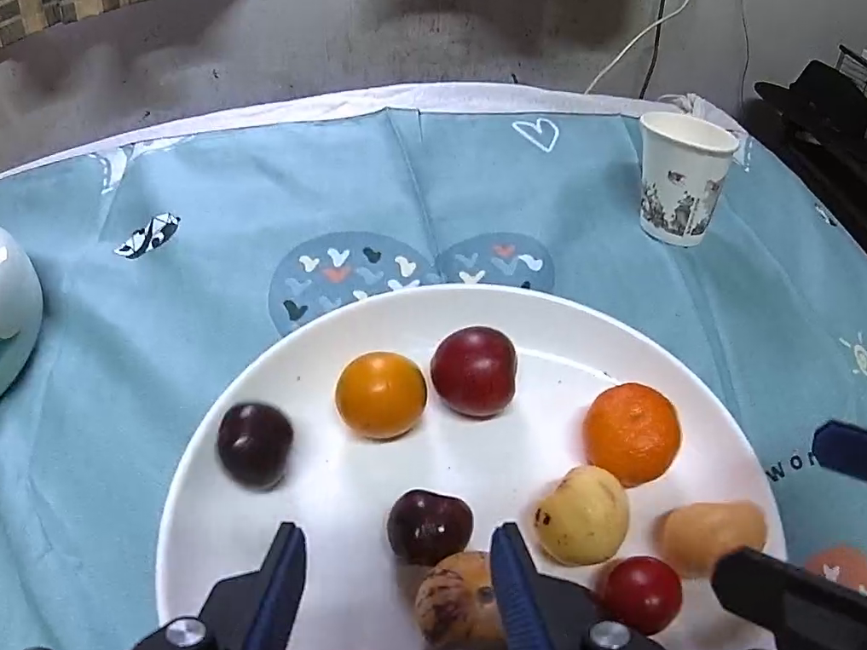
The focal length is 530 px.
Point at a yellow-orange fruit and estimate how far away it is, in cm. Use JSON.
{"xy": [381, 395], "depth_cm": 21.1}
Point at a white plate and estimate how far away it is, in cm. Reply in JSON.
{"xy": [192, 509], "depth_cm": 18.8}
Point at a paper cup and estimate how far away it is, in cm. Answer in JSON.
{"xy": [686, 181], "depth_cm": 28.1}
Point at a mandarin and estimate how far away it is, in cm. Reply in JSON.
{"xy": [632, 434], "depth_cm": 19.7}
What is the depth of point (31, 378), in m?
0.25
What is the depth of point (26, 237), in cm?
31.8
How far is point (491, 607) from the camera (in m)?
0.16
